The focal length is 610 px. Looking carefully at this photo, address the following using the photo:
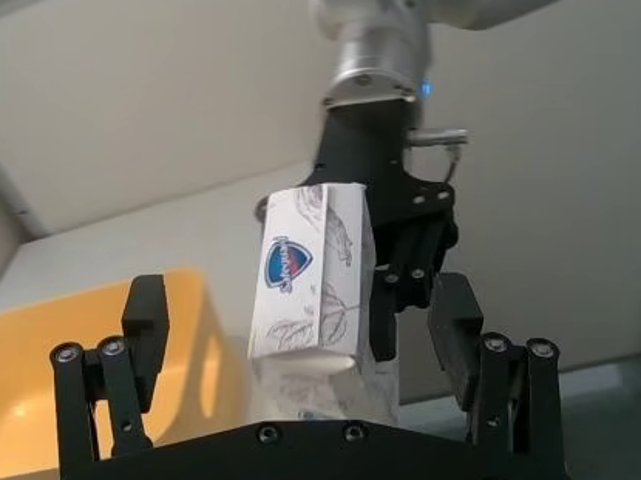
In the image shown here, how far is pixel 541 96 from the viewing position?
960mm

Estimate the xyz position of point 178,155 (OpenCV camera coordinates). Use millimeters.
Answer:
(-228, -136, 957)

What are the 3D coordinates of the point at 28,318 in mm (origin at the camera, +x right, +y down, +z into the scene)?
(-297, 80, 598)

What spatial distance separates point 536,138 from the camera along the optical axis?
100.1cm

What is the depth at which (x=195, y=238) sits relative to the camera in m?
0.880

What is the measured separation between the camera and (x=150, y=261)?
0.856 m

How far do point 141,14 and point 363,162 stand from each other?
672mm

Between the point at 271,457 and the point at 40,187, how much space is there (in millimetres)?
983

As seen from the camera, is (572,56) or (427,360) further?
(427,360)

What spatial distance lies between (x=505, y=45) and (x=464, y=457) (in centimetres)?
89.8

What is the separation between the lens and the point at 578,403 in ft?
4.552

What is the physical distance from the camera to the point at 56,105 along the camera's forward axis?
35.15 inches

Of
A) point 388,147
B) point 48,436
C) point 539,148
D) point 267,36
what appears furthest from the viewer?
point 539,148

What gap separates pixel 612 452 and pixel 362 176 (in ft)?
4.063

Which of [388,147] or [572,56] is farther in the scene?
[572,56]

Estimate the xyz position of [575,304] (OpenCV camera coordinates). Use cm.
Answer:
(49.2, 12.5, 121.4)

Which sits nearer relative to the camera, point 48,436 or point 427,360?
point 48,436

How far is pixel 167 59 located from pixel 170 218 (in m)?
0.247

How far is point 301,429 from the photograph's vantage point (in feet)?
0.382

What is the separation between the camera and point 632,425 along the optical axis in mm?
1310

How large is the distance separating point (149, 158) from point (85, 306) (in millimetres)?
413

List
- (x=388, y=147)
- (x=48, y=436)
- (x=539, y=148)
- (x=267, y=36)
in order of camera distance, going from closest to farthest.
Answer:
(x=388, y=147) → (x=48, y=436) → (x=267, y=36) → (x=539, y=148)

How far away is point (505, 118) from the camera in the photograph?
97.5 cm
